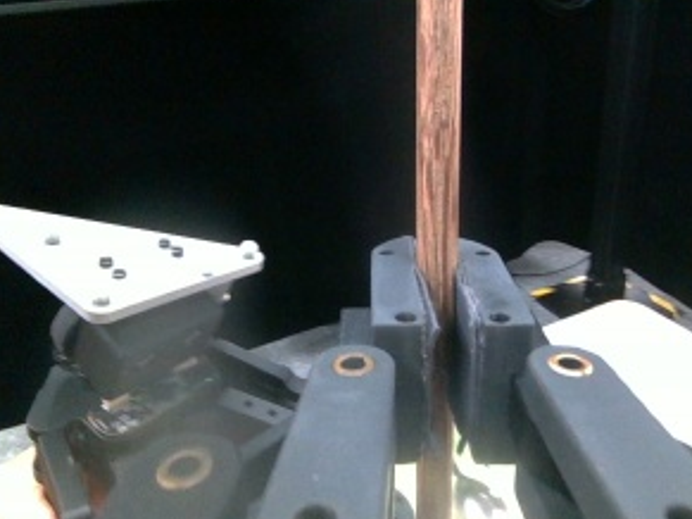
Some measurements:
[INFO] closer: the point at (219, 117) or the point at (579, 198): The point at (219, 117)
[INFO] depth to the point at (103, 486): 18.2 centimetres
[INFO] camera proximity the point at (205, 120) vs the point at (91, 453): The point at (91, 453)
[INFO] camera range to the point at (474, 8): 132.5 centimetres
[INFO] camera range to the point at (41, 191): 108.5 centimetres
